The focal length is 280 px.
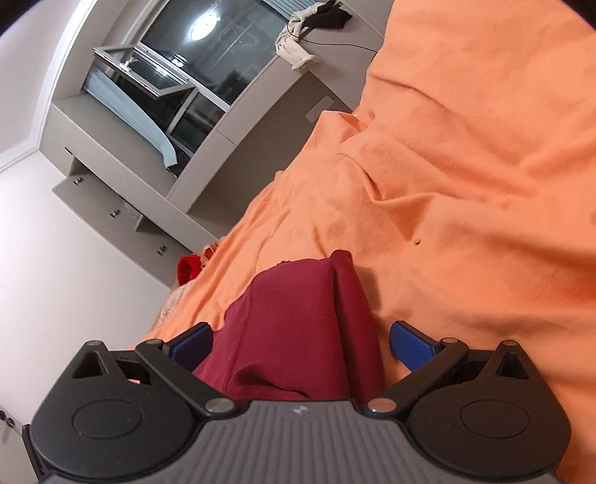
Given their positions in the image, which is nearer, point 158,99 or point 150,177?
point 158,99

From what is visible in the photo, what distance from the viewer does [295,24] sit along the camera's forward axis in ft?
4.132

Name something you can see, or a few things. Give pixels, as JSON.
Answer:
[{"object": "window", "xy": [174, 70]}]

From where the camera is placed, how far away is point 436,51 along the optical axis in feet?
0.626

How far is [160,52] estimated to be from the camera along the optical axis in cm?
187.4

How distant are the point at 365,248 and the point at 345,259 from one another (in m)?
0.039

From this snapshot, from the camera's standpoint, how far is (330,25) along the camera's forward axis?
117.1 centimetres

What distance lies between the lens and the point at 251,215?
2.097ft

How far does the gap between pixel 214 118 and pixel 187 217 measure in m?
1.040

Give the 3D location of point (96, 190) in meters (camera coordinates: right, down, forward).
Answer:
(-1.986, -0.671, 2.038)

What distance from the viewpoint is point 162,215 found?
2.054m

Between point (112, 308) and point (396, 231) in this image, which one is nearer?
point (396, 231)

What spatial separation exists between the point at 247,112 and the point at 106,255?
1.615 metres

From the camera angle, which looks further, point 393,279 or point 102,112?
point 102,112

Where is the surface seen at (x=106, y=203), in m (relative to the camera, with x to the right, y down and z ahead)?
(-1.857, -0.543, 2.079)

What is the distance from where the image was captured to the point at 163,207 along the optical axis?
2015mm

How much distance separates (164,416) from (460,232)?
15.6cm

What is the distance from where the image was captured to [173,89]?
1751 mm
